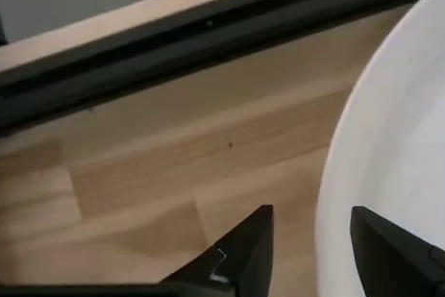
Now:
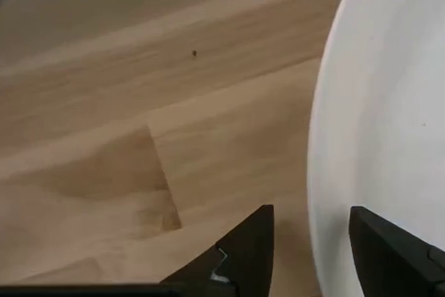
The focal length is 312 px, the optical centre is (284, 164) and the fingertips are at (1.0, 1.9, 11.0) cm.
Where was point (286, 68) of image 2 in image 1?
[300, 156]
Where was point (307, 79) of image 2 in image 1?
[316, 163]
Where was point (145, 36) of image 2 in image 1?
[194, 131]
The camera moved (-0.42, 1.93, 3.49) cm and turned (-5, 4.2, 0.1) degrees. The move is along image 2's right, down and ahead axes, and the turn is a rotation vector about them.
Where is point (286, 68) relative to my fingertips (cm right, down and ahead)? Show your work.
Match in image 1: (300, 156)
Lens distortion: small
With the camera's turn undone = (300, 156) rotated by (5, -4.2, -0.1) degrees = (277, 129)
Disparity in y = 129 − 68 = 61 px
Pixels from centre = 129 − 164 = -35 px
Depth = (focal length × move down − pixels from centre × move ahead) ÷ disparity = (312 × 1.93 − (-35) × 3.49) ÷ 61 = (602.16 − (-122.15)) ÷ 61 = 724.31 ÷ 61 = 11.9 cm
Right of the camera = (x − centre x) × depth ÷ focal length = (286 − 284) × 11.9 ÷ 312 = 0.1 cm
Down from the camera = (y − centre y) × depth ÷ focal length = (68 − 164) × 11.9 ÷ 312 = -3.7 cm
From the fingertips = (right, down, depth) − fingertips = (0.1, -3.7, 11.9) − (1.0, 1.9, 11.0) = (-0.9, -5.6, 0.9) cm
Is that point where the fingertips would close? no
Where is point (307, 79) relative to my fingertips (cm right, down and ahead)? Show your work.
Match in image 1: (316, 163)
Lens distortion: small
With the camera's turn undone = (316, 163) rotated by (5, -4.2, -0.1) degrees = (293, 136)
Disparity in y = 136 − 79 = 57 px
Pixels from centre = 136 − 164 = -28 px
Depth = (focal length × move down − pixels from centre × move ahead) ÷ disparity = (312 × 1.93 − (-28) × 3.49) ÷ 57 = (602.16 − (-97.72)) ÷ 57 = 699.88 ÷ 57 = 12.3 cm
Right of the camera = (x − centre x) × depth ÷ focal length = (307 − 284) × 12.3 ÷ 312 = 0.9 cm
Down from the camera = (y − centre y) × depth ÷ focal length = (79 − 164) × 12.3 ÷ 312 = -3.4 cm
From the fingertips = (right, down, depth) − fingertips = (0.9, -3.4, 12.3) − (1.0, 1.9, 11.0) = (-0.1, -5.3, 1.3) cm
Is that point where the fingertips would close? no
